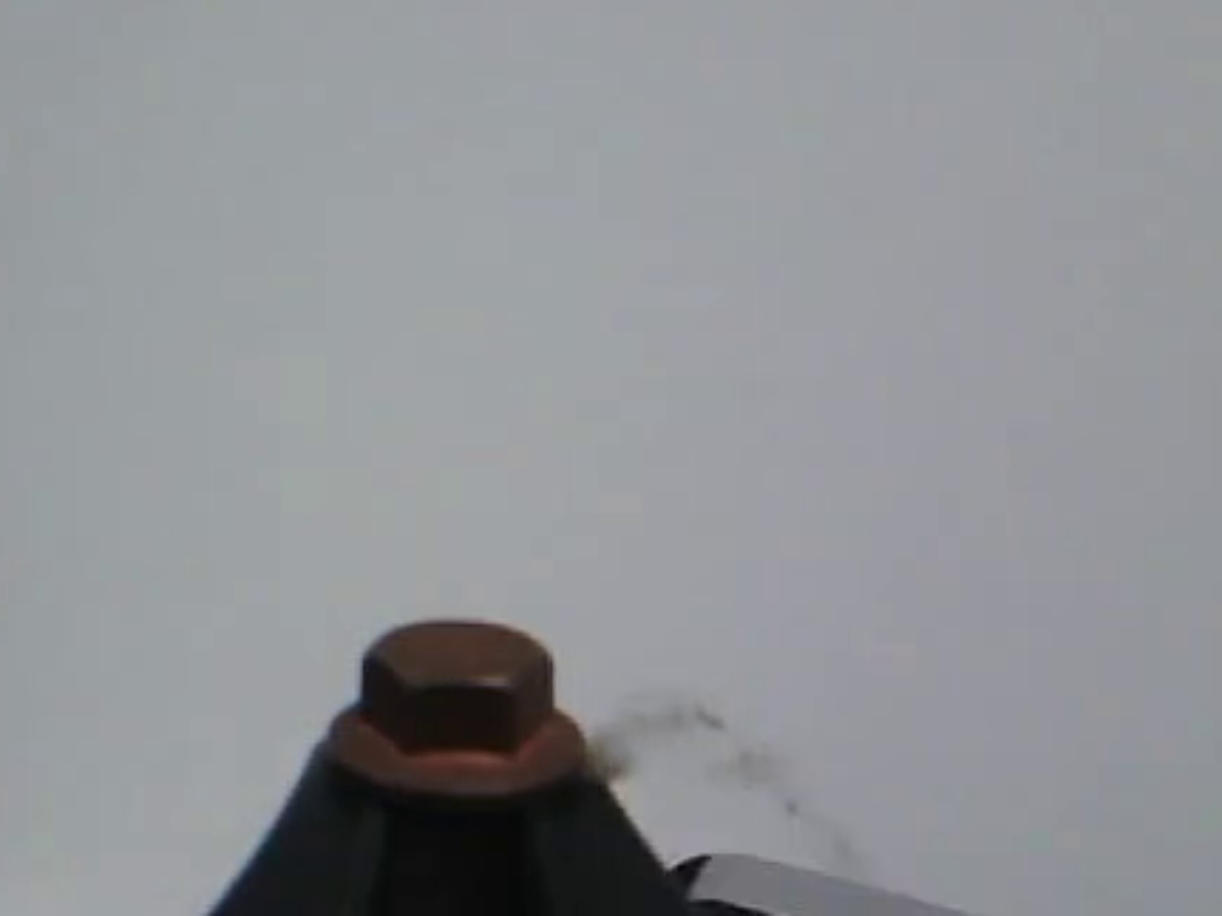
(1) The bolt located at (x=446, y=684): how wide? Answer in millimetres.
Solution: Looks like 15 mm.
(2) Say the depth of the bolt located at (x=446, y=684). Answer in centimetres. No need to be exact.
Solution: 10 cm or so.
